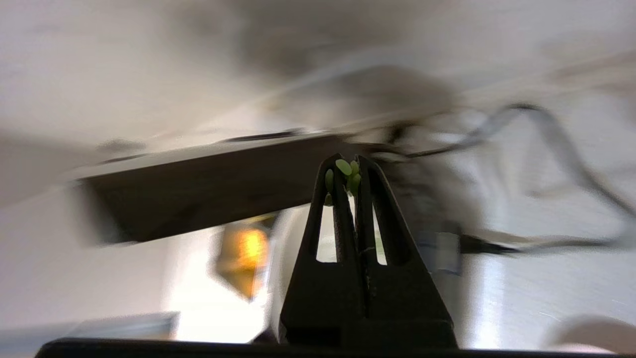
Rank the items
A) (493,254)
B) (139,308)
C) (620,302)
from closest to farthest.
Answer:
(620,302) → (493,254) → (139,308)

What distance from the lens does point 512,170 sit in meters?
0.407

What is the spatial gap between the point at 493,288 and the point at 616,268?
12.6 centimetres

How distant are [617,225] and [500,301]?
150mm

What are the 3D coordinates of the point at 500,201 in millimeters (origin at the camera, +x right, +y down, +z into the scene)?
(237, 32, 412)

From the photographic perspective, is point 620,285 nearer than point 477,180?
Yes

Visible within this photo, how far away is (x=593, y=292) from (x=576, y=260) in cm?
3.4

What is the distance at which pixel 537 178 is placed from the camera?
386mm

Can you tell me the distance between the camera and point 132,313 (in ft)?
3.621

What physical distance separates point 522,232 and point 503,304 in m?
0.093

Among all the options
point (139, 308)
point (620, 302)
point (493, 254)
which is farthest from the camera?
point (139, 308)

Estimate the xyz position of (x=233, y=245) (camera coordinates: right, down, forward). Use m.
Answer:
(-0.203, 0.167, 0.784)

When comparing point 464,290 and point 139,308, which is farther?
point 139,308

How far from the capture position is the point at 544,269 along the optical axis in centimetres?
36.9

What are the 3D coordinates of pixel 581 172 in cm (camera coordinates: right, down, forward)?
(29.7, -0.4, 35.7)

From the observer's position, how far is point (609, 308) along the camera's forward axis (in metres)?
0.324

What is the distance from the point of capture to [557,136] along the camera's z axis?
1.237ft

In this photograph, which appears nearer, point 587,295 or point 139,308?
point 587,295

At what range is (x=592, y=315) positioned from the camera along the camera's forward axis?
33.2 cm

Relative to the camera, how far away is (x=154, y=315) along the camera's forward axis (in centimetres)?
116.9

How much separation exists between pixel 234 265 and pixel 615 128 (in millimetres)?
717

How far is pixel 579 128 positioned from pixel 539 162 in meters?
0.053

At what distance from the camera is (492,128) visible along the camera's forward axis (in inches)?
16.73
